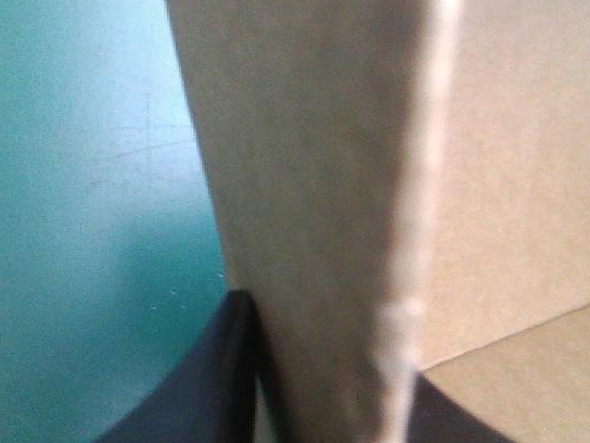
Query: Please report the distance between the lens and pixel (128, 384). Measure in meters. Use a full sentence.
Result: From the lens, pixel (128, 384) is about 0.311 meters away.
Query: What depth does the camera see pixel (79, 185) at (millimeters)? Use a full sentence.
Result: The estimated depth of pixel (79, 185) from the camera is 307 millimeters.
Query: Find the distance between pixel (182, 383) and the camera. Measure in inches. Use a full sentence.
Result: The range from the camera to pixel (182, 383) is 3.2 inches.
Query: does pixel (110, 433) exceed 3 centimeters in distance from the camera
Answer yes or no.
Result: Yes.
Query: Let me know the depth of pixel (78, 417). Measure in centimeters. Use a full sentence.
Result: The distance between the lens and pixel (78, 417) is 30.1 centimeters.
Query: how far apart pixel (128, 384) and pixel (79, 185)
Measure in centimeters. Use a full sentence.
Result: A straight line from pixel (128, 384) to pixel (79, 185) would be 11.7 centimeters long.
